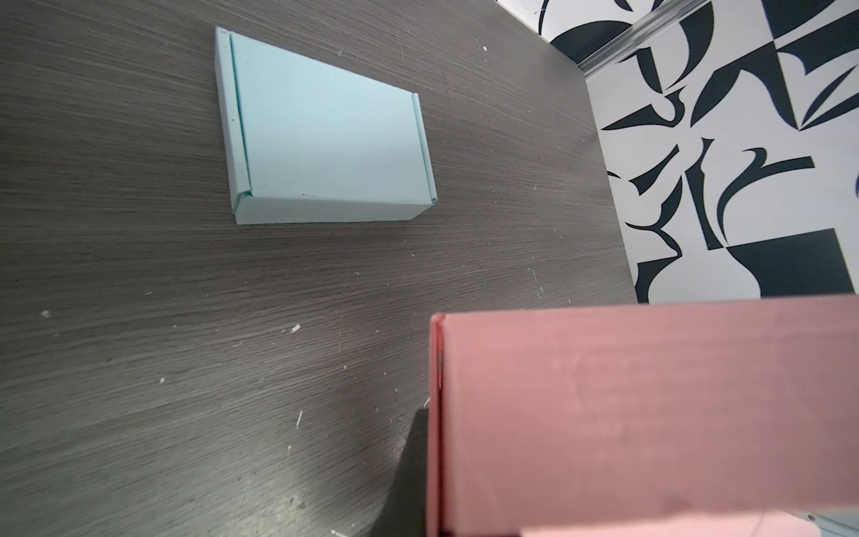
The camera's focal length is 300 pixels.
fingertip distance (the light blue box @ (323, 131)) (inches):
7.8
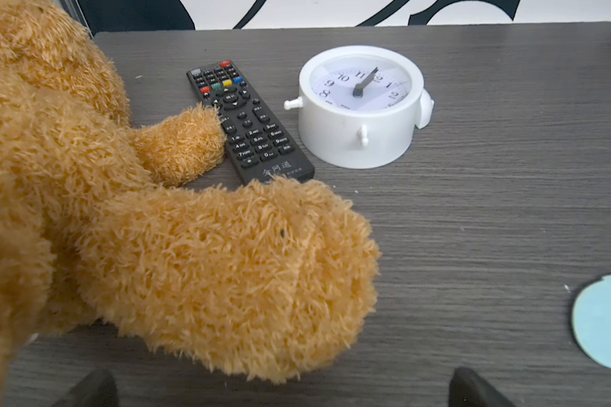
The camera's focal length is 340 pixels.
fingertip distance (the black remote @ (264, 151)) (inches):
6.2
